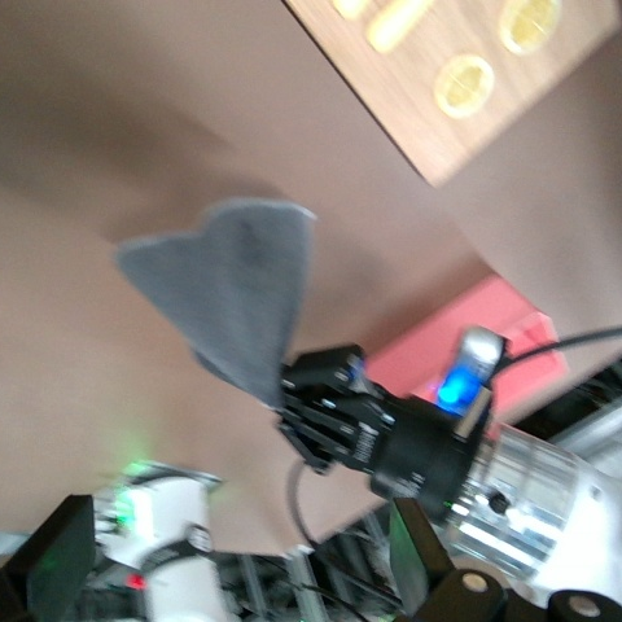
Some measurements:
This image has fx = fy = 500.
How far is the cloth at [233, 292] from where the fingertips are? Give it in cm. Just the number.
24.6
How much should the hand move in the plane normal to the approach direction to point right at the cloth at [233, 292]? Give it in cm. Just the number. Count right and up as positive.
[-2.3, 6.1]
